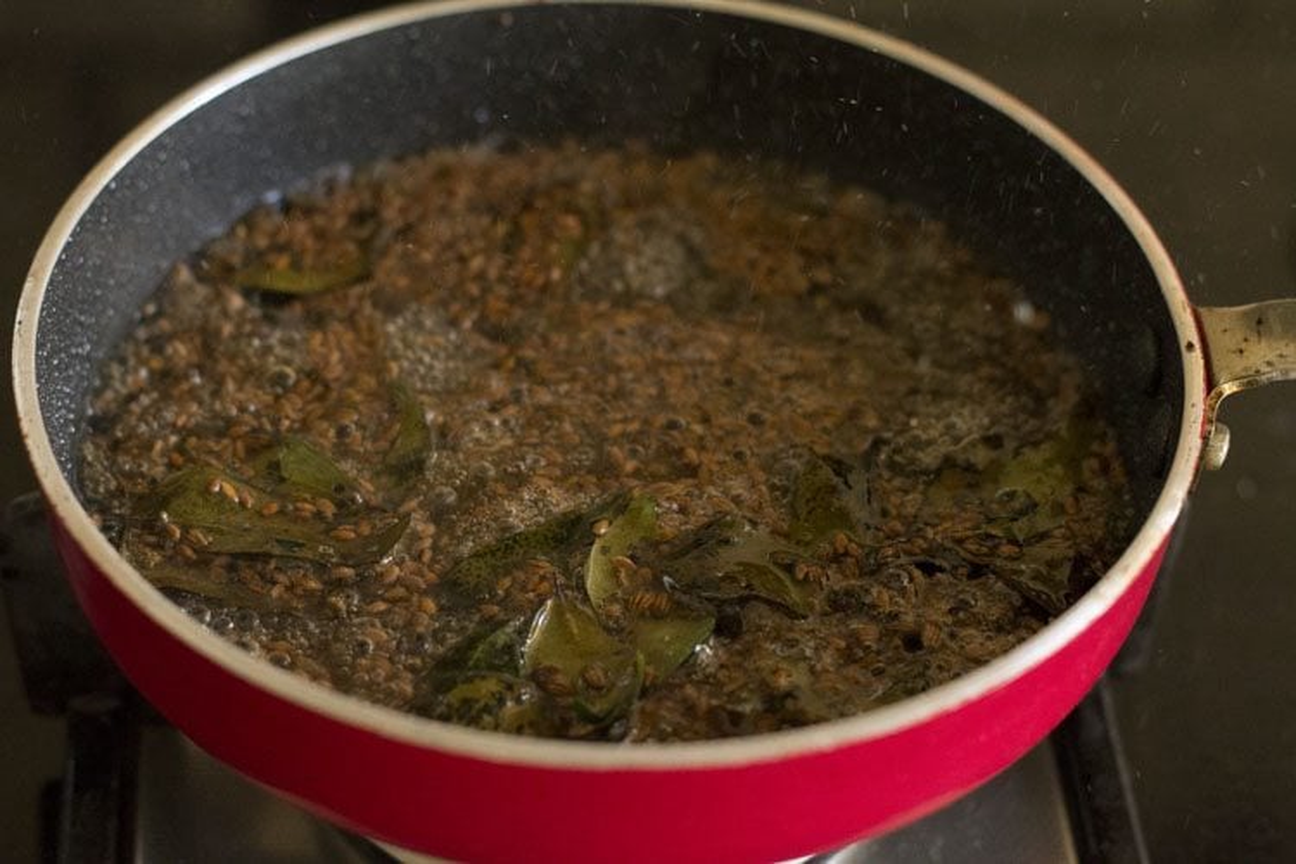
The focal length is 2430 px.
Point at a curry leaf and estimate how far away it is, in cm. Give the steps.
Position in the image: (261, 520)
Edge pixels: (151, 496), (389, 548)
Size in pixels = √((389 - 151)² + (548 - 496)²) = 244 px
Physical size ≈ 4.2 cm
Depth = focal length × physical size / size in pixels = 2430 × 4.2 / 244 = 41.8 cm
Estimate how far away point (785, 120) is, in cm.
48.7
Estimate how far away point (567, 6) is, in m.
0.474
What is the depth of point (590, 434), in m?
0.444
